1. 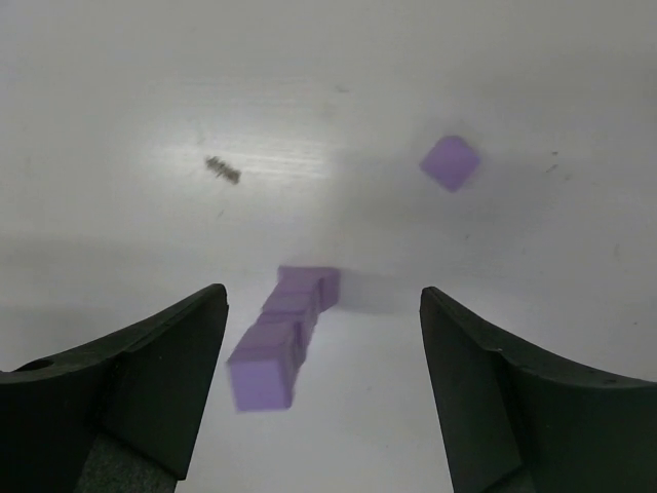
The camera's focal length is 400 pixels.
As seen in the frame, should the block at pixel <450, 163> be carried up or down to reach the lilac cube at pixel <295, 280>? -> Down
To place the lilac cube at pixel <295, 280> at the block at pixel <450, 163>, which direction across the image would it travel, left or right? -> Right
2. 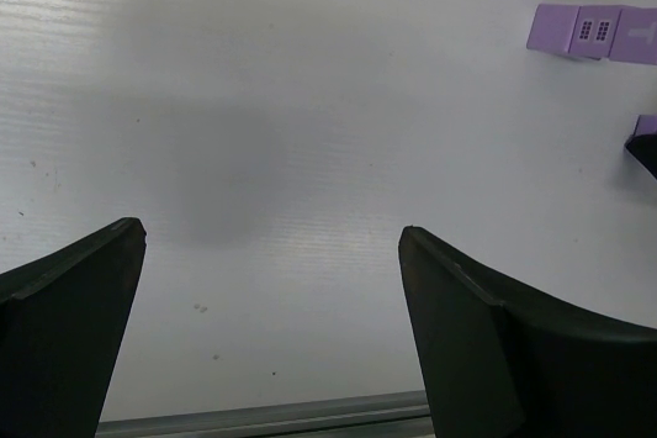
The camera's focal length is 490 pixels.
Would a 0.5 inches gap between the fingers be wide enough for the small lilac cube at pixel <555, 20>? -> Nope
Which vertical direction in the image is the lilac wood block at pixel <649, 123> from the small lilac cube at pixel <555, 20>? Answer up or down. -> Down
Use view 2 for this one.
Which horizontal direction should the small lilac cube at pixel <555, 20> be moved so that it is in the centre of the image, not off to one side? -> Left
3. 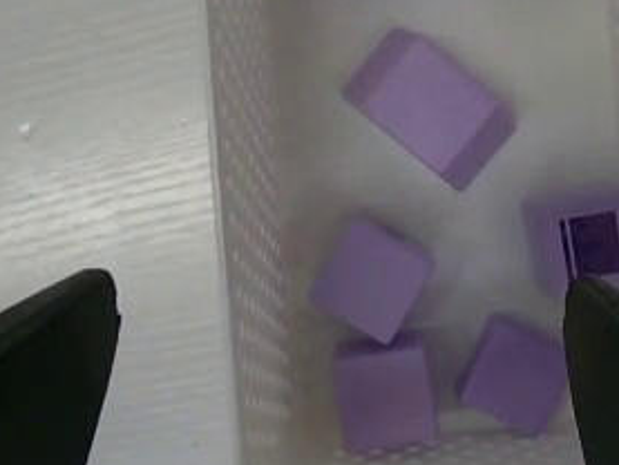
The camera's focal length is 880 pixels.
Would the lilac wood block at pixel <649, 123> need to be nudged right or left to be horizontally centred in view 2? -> Left
